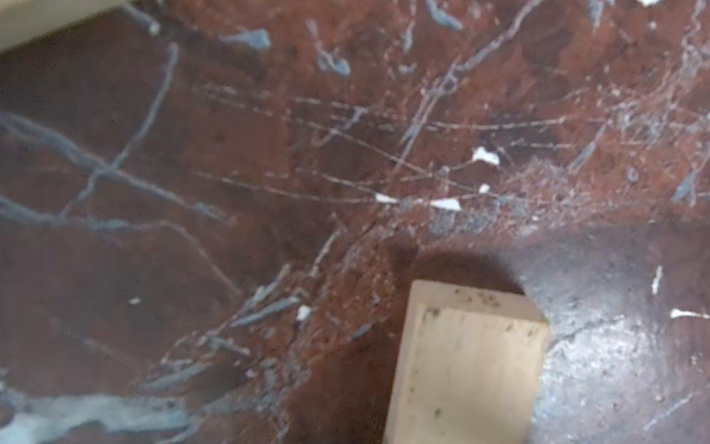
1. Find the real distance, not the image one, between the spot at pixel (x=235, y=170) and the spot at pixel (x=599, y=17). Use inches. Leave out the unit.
2.8
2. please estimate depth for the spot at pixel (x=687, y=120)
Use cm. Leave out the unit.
8.9
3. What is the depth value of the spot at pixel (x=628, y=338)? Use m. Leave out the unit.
0.099
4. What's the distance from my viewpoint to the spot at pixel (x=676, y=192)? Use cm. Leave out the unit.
9.2
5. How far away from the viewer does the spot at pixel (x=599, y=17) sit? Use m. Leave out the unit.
0.087
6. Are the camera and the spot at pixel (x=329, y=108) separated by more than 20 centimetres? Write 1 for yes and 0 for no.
0
